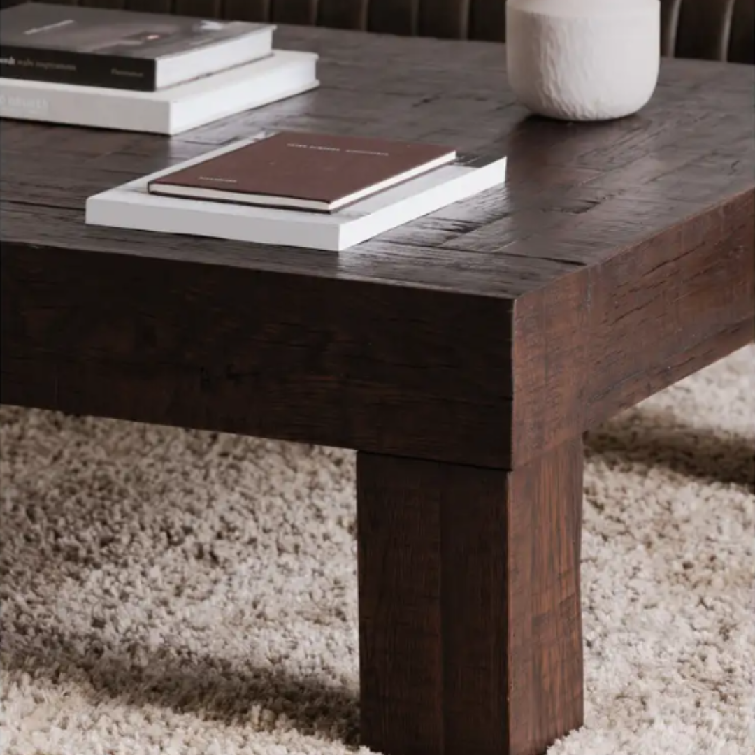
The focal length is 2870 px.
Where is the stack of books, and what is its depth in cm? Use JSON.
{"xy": [298, 191], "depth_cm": 225.5}
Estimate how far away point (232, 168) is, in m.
2.327
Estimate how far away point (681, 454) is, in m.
2.990
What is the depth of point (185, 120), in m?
2.642
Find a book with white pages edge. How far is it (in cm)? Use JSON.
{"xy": [293, 222], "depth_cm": 221.3}
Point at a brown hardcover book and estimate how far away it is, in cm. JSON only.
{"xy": [304, 170], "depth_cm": 233.0}
